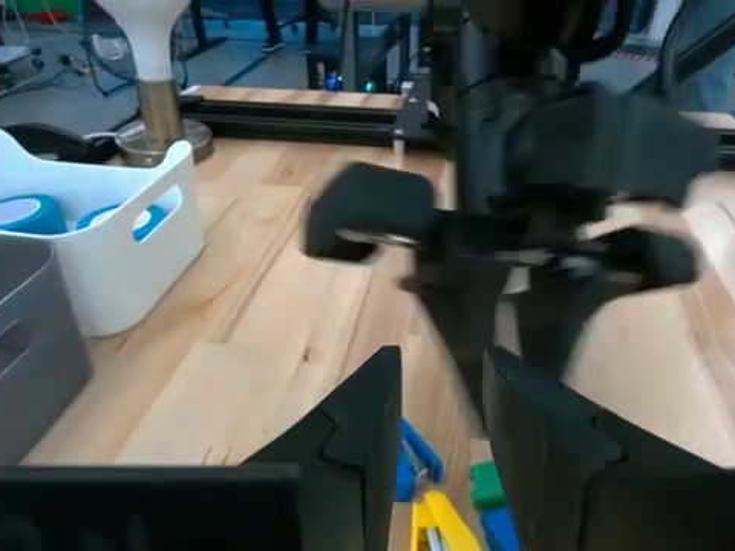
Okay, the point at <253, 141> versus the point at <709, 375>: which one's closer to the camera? Going with the point at <709, 375>.
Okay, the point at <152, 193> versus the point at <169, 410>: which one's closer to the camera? Going with the point at <169, 410>.
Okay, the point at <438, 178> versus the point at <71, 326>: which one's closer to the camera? Going with the point at <71, 326>.
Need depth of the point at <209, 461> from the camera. Roughly 24.8 cm.
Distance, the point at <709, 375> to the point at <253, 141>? approx 49.4 cm
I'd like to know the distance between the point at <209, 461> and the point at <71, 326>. 10.4 cm
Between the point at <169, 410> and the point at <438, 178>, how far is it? Roughly 32.7 cm.
